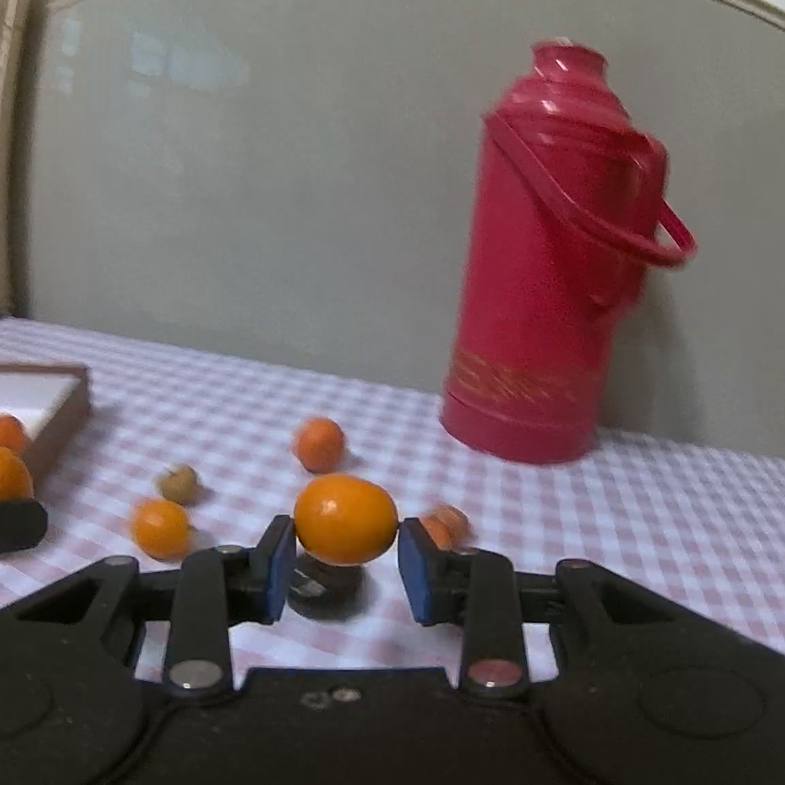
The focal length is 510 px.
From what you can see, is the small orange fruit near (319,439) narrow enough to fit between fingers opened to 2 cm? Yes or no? no
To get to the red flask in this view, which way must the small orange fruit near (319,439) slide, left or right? right
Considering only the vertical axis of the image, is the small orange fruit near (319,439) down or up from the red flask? down
